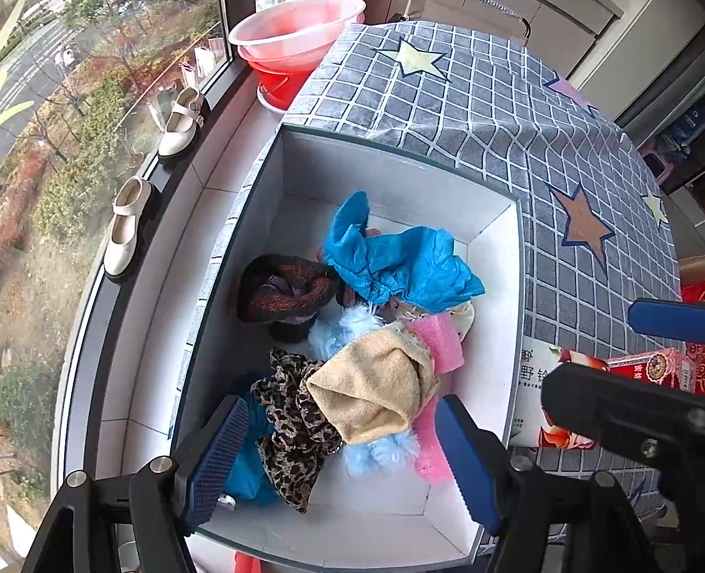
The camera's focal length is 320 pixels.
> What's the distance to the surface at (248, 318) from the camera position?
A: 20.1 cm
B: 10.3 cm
A
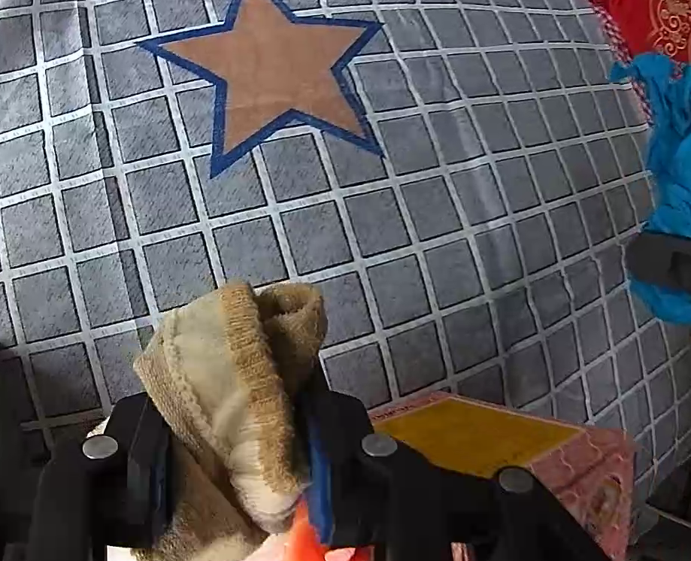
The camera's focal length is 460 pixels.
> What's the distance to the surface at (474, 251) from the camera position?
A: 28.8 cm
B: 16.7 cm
A
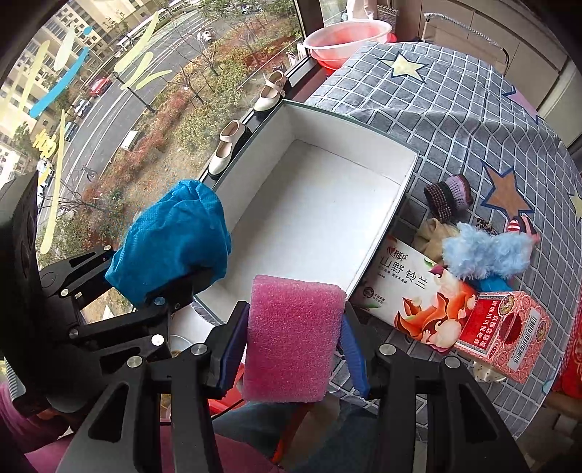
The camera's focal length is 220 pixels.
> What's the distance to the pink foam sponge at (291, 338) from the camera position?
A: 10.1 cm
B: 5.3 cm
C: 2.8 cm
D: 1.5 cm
A
